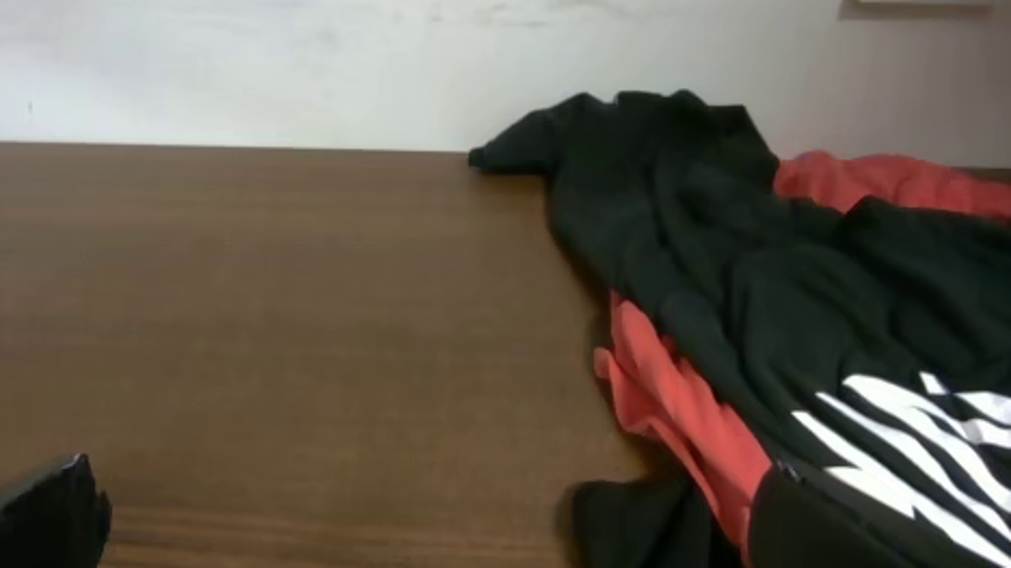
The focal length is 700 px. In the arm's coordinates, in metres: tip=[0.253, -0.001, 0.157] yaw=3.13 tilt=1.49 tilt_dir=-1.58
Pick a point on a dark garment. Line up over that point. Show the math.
Dark garment: pixel (899, 335)
Where the gripper would land: below the picture
Offset right in the picture: about 0.237 m
Offset up in the picture: about 0.214 m
Picture right, in the arm's axes = (cos(yaw), sin(yaw)) = (cos(3.13), sin(3.13)) = (-1.000, 0.012)
Picture up, in the arm's axes = (-sin(yaw), cos(yaw)) = (-0.012, -1.000)
Move = offset right * picture right + offset up * picture up = 0.237 * (-1.000, 0.012) + 0.214 * (-0.012, -1.000) = (-0.240, -0.211) m
Target = tip + move = (0.253, -0.001) + (-0.240, -0.211) = (0.013, -0.212) m
Length of the move = sqrt((-0.240)^2 + (-0.211)^2) = 0.320 m
Lined up before moving (within 0.02 m)? 0.320 >= 0.02, so no
